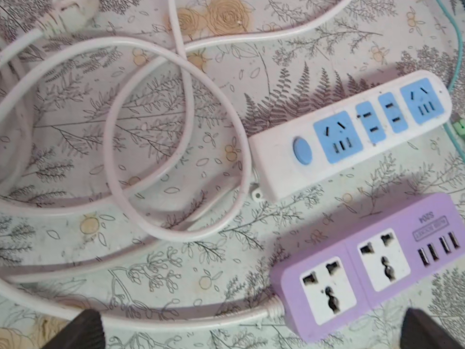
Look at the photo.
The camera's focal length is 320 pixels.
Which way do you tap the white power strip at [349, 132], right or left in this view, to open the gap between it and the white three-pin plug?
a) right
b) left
a
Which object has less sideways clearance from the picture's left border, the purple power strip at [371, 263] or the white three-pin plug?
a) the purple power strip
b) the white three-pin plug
b
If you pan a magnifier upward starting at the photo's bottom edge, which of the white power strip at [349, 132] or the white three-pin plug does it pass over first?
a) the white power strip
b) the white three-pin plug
a
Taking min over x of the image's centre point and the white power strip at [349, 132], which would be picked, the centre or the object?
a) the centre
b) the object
a
